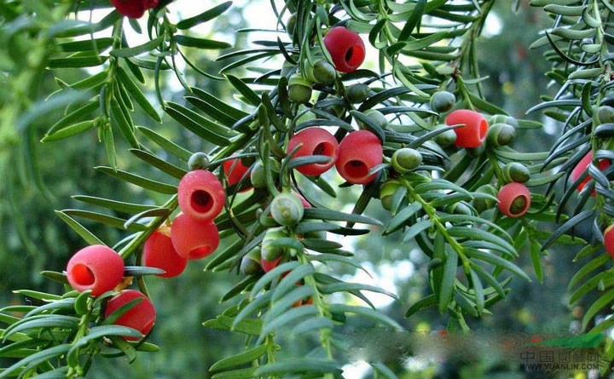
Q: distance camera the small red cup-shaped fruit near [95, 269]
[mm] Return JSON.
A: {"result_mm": 213}
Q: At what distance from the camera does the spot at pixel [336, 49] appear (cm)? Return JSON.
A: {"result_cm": 22.7}
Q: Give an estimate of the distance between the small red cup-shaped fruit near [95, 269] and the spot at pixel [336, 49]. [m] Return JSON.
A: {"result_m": 0.068}
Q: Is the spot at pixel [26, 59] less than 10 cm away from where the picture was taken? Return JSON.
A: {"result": false}
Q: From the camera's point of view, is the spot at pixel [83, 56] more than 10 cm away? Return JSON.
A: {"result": true}
